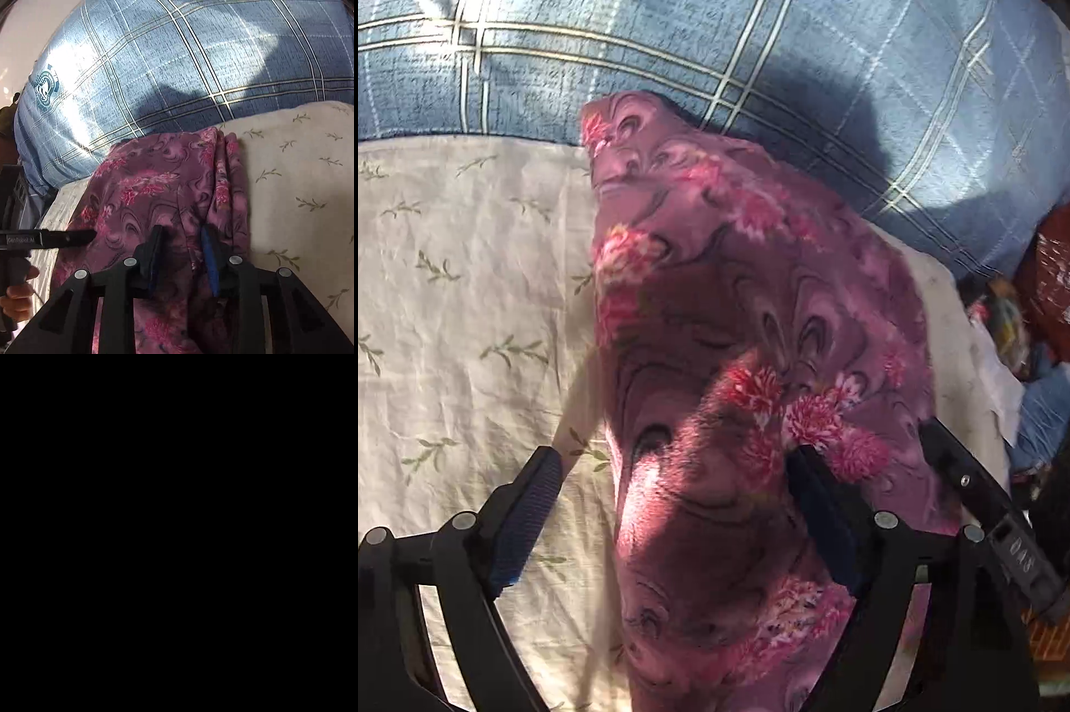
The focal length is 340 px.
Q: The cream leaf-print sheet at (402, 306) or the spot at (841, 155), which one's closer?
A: The cream leaf-print sheet at (402, 306), it seems.
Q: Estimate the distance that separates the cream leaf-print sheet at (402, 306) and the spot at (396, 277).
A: Estimated: 16 mm.
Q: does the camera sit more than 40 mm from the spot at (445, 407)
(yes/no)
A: Yes.
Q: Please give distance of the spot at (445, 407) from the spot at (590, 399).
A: About 57 mm apart.
